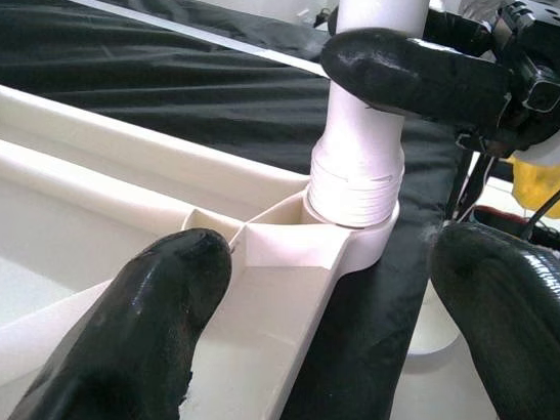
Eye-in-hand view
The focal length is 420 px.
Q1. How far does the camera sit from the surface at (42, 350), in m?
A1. 0.177m

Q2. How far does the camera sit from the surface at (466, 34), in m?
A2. 0.189m

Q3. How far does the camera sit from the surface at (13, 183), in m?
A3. 0.263m

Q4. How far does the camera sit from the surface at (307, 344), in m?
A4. 0.198m

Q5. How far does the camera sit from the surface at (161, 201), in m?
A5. 0.224m

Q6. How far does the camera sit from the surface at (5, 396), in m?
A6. 0.169m

